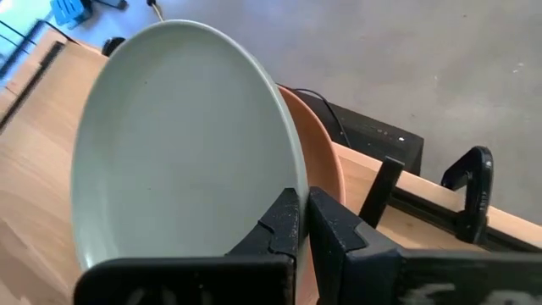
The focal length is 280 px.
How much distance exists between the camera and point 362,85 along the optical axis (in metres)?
1.318

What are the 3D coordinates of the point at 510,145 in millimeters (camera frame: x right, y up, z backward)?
(915, 32, -1060)

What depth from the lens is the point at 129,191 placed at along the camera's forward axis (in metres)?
0.185

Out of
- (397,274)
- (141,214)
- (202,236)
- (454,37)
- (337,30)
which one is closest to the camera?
(397,274)

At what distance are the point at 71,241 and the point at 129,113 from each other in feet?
0.481

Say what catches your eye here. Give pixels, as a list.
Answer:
- peach-tan plate (320,152)

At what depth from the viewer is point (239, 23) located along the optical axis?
5.515 ft

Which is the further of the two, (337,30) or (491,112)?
(337,30)

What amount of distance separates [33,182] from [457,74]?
56.96 inches

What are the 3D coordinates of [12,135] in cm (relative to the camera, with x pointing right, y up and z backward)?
(-30.3, 2.1, -31.2)

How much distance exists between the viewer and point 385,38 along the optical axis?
1.355m

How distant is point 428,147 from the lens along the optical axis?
1145 millimetres

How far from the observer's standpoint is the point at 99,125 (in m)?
0.185

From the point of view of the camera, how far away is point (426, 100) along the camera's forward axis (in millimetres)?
1206

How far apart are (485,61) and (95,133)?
1.488 metres

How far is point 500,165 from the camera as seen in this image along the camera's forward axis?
105.0 cm

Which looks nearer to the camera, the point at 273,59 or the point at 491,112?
the point at 491,112

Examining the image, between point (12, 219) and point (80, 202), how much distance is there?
0.515 feet
